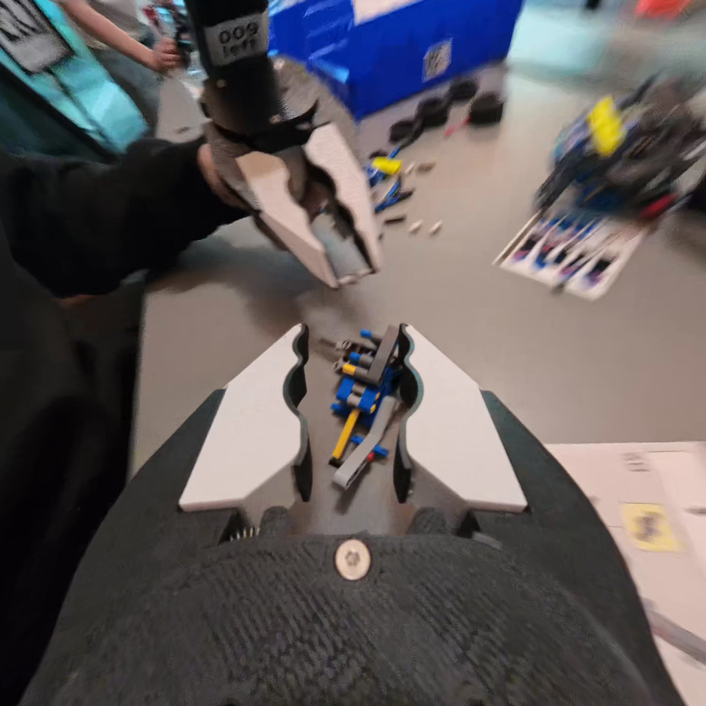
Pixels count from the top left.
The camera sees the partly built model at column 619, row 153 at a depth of twenty-two centimetres.
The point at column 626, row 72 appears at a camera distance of thirty-seven centimetres.
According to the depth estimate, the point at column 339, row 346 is twenty-one centimetres from the camera.
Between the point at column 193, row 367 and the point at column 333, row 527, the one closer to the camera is the point at column 333, row 527.
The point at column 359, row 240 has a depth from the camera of nineteen centimetres.
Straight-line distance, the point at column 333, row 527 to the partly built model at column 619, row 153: thirty-two centimetres.
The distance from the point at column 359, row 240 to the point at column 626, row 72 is forty-seven centimetres.
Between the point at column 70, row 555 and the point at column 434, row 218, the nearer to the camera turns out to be the point at column 70, row 555.
